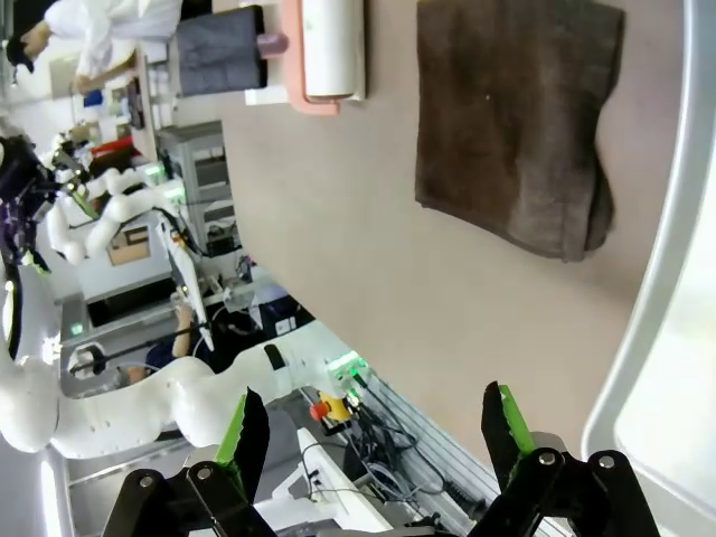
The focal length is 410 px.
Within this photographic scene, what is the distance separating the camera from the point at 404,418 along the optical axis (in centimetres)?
76.4

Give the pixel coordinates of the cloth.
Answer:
(515, 124)

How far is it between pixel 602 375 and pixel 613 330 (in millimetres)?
36

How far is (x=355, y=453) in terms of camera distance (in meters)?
0.928

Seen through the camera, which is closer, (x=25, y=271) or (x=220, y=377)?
(x=220, y=377)

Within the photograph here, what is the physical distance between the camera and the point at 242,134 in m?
0.663

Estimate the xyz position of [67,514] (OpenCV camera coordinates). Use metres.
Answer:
(-2.306, 1.883, 2.237)

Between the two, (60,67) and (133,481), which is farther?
(60,67)

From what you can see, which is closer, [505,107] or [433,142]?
[505,107]

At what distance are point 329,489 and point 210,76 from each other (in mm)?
953

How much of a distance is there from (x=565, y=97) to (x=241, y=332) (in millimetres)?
2790

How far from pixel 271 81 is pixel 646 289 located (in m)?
0.354

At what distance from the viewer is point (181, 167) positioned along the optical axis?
1.884 metres

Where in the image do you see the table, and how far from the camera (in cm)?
(369,247), 43.9 cm

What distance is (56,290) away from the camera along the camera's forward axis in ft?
15.284

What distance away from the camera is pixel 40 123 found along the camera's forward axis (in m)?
3.992

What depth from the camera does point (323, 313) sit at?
1.934 ft

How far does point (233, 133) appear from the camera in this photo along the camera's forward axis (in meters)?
0.702

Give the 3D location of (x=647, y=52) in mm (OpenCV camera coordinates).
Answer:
(153, -119, 153)
